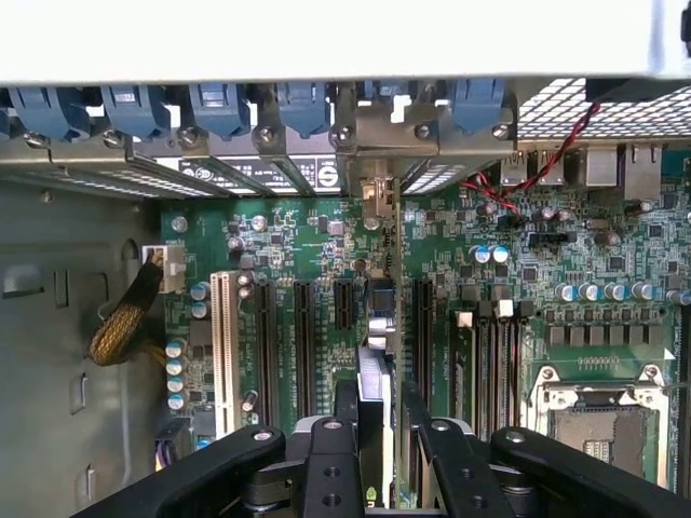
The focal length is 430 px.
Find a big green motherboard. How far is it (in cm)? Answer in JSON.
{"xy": [541, 318], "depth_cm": 22.4}
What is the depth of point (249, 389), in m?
0.225
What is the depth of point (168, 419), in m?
0.224
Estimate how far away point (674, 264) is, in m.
0.222
